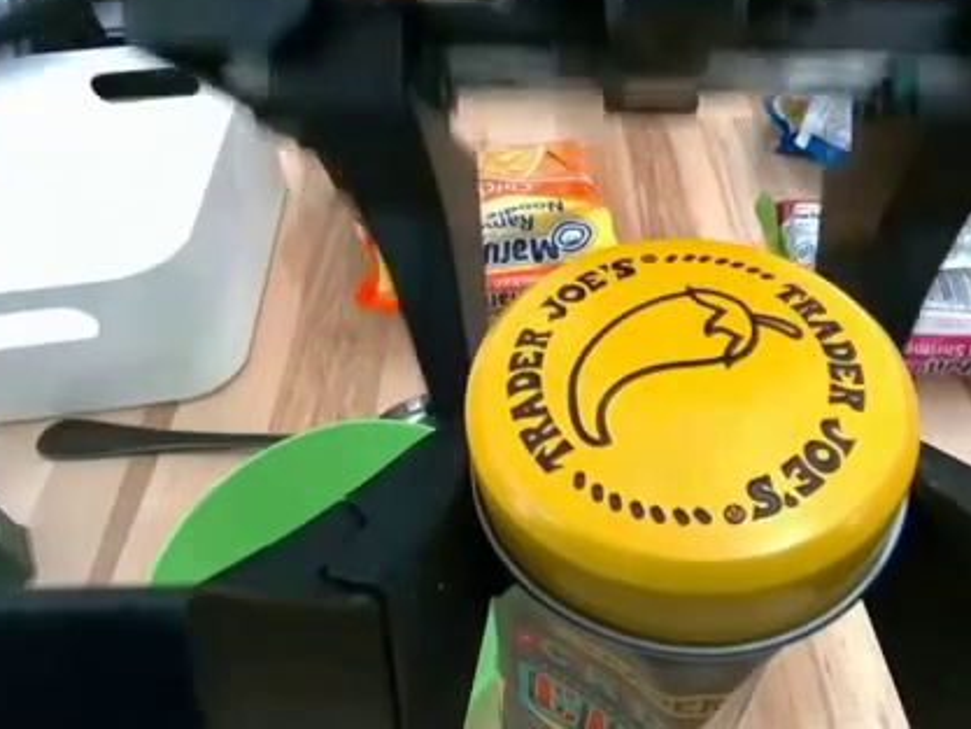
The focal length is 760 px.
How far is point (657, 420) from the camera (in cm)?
7.6
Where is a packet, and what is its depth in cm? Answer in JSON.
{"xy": [548, 220], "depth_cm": 37.8}
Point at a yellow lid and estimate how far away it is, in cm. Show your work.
Location: (692, 422)
Edges: (471, 442), (916, 442)
Apparent size = 916 − 471 = 445 px
True size ≈ 4.4 cm
Distance = focal length × true size ÷ apparent size = 760 × 4.4 ÷ 445 = 7.5 cm
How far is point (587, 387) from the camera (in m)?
0.079
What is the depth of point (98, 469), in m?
0.319
